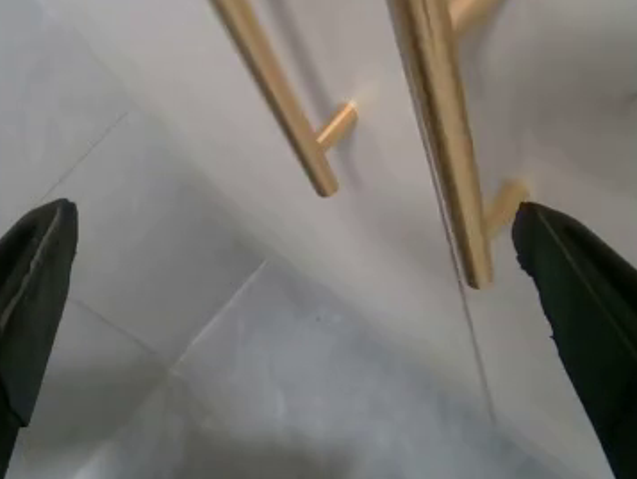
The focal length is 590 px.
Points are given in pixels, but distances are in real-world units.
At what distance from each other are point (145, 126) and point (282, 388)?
41.6 cm

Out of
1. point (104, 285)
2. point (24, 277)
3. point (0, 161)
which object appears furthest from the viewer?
point (104, 285)

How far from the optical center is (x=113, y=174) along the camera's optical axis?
2.063 ft

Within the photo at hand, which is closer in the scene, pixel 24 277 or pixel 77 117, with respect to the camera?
pixel 24 277

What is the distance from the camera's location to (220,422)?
839 millimetres

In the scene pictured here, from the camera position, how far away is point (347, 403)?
79.2 cm

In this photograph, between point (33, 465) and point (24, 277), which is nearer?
point (24, 277)

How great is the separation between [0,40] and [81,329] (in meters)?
0.385

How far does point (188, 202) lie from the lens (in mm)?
732

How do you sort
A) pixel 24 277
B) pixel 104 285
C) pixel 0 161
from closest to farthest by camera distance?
pixel 24 277 < pixel 0 161 < pixel 104 285

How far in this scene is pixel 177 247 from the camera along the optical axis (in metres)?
0.765

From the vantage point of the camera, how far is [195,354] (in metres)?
0.899

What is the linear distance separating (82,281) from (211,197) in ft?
0.628

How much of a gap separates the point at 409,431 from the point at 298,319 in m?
0.222

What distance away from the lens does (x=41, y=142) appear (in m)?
0.551

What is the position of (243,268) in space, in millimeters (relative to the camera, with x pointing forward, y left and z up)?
(878, 114, -44)

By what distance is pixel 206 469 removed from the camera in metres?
0.815

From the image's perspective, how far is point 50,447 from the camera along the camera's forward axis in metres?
0.797

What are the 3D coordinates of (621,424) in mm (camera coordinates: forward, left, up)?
(94, -45, -28)

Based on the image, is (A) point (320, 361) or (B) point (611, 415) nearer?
(B) point (611, 415)

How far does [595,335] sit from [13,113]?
54.8 centimetres

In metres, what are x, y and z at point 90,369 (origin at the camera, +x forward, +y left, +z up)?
(0.774, 0.312, -0.177)

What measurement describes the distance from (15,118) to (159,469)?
55.0 centimetres
